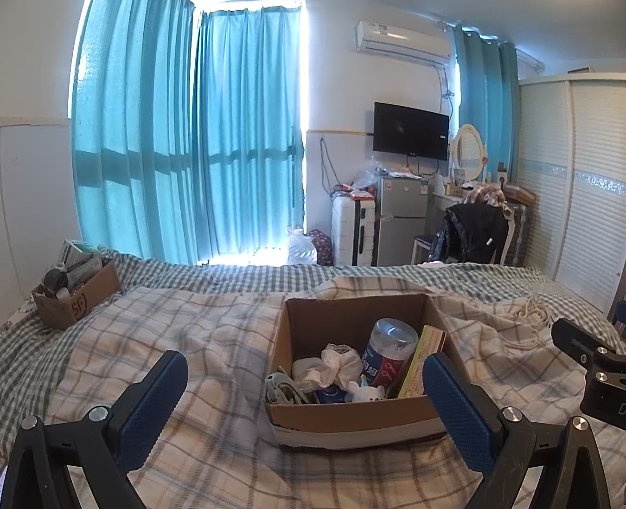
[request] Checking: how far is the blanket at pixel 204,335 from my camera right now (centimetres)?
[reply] 42.1 centimetres.
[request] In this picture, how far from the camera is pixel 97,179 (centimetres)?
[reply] 86.3 centimetres.
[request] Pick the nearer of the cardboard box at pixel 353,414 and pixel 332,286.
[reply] The cardboard box at pixel 353,414.
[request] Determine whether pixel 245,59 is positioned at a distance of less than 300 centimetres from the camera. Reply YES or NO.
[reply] YES.
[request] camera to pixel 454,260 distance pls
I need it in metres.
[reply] 1.501 metres.
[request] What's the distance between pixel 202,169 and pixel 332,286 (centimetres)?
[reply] 180.2 centimetres.
